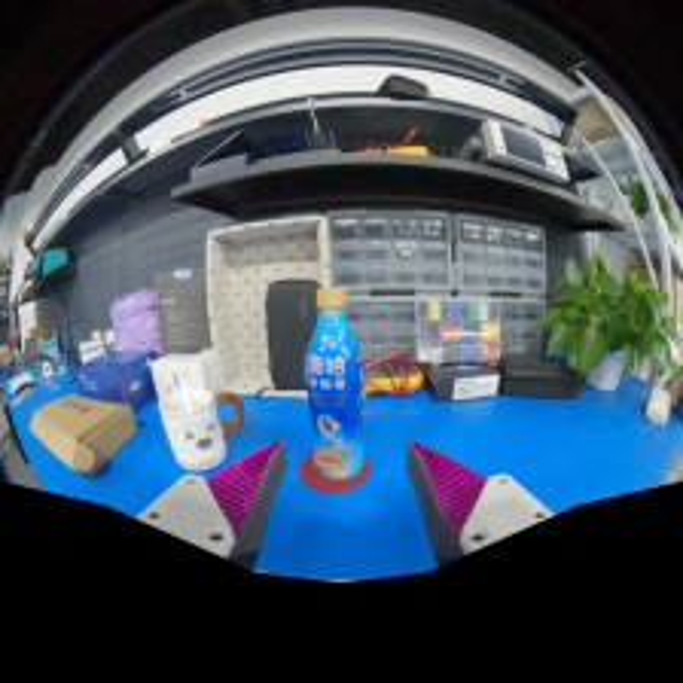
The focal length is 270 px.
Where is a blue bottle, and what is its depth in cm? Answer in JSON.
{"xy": [333, 367], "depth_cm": 24.6}
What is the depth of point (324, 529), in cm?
21.8
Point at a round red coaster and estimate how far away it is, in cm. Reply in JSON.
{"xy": [309, 474], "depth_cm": 29.9}
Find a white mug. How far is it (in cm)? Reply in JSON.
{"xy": [196, 434], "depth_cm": 27.3}
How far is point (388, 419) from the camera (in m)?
0.430
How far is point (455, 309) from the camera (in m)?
0.522
